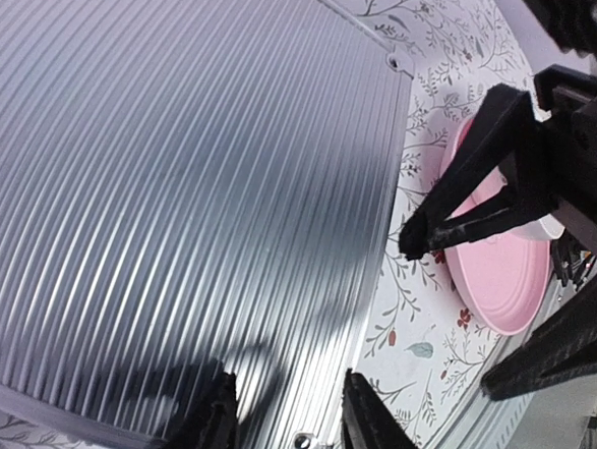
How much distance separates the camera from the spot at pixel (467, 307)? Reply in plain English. It's 25.9 cm away.
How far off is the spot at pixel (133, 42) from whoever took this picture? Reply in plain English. The depth is 9.2 cm.
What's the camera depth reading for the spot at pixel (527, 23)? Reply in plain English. The depth is 45.9 cm.
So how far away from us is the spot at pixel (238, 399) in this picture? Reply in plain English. I'd estimate 9.5 cm.
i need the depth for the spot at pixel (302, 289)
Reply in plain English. It's roughly 11.2 cm from the lens.
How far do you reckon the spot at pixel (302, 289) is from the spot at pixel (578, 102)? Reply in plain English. Around 12.9 cm.
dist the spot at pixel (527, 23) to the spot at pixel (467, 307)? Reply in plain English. They're about 54.5 cm apart.
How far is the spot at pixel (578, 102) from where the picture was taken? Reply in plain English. I'd say 10.0 cm.
